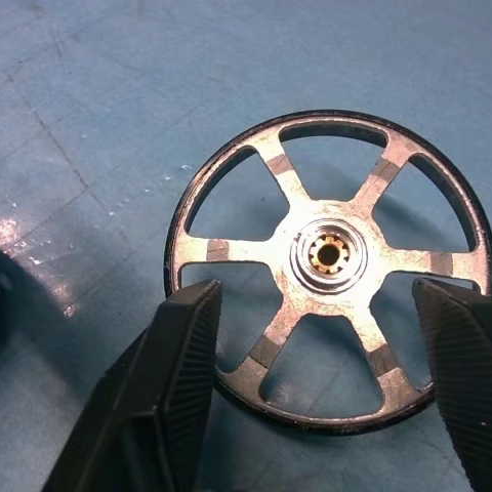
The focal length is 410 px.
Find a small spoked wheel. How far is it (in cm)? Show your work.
Position in the image: (330, 258)
Edge pixels: (243, 404), (407, 130)
Span in the image = √((407 - 243)² + (404 - 130)²) = 319 px
Physical span ≈ 8.2 cm
Distance = focal length × physical span / span in the image = 410 × 8.2 / 319 = 10.5 cm
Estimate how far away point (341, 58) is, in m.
0.191
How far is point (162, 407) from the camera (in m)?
0.061
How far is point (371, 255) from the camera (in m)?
0.102
